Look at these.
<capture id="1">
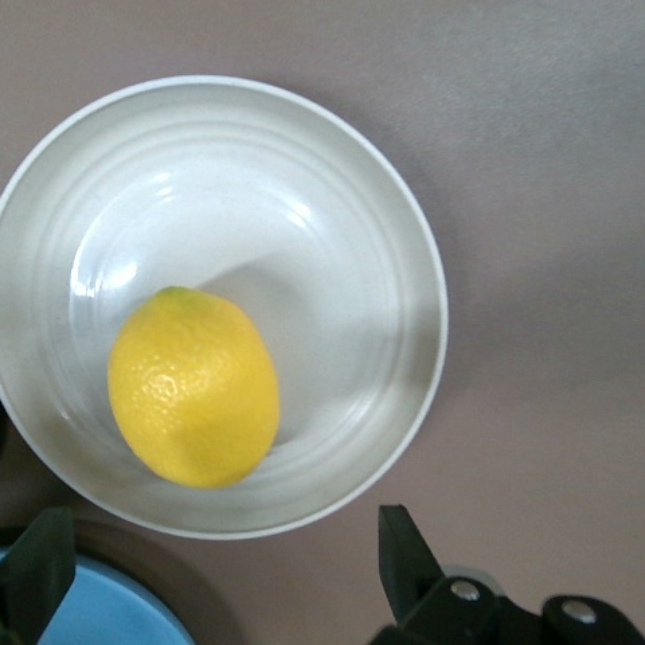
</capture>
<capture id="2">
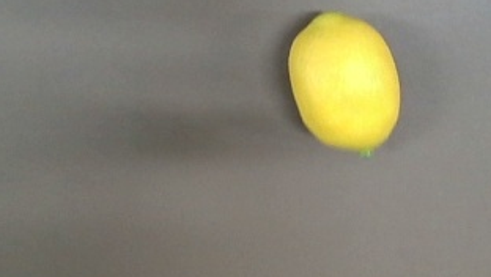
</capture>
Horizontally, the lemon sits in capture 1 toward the left.
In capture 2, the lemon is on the right.
